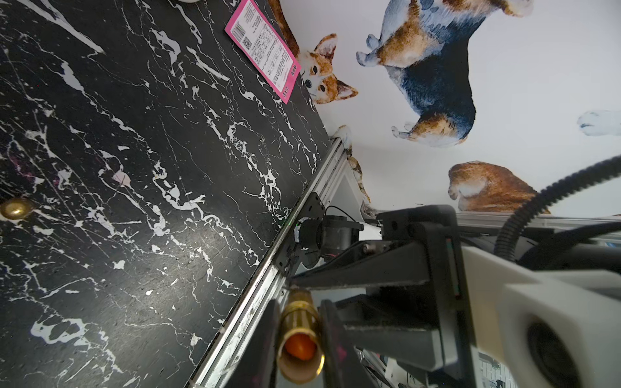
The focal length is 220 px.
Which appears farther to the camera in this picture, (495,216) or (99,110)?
(495,216)

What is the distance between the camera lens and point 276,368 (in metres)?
0.079

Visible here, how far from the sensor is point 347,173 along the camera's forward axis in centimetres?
68.0

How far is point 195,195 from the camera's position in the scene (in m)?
0.333

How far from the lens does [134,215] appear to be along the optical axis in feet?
0.900

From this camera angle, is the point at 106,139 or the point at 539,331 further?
the point at 106,139

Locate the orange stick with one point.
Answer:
[299,348]

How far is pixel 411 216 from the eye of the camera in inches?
5.59

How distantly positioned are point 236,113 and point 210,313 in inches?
12.49

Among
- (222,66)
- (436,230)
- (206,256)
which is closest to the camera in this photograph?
(436,230)

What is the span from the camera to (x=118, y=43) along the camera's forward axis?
266mm

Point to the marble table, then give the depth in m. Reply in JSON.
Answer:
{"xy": [135, 167], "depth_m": 0.276}

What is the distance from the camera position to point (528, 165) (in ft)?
1.533

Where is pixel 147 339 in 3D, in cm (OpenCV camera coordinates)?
(-20.3, 18.3, 28.1)

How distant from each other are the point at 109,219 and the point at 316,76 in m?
0.513

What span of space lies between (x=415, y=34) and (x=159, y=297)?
1.959 ft

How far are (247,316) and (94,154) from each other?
0.326m

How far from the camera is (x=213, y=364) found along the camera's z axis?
0.345 meters

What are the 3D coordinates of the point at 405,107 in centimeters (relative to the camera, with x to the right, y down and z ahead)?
(24.0, -18.2, 51.3)
